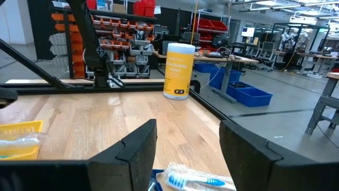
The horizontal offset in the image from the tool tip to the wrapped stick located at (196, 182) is 3.7 cm right.
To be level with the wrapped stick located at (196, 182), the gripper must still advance 14.4 cm.
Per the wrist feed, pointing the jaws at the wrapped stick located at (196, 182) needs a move down.
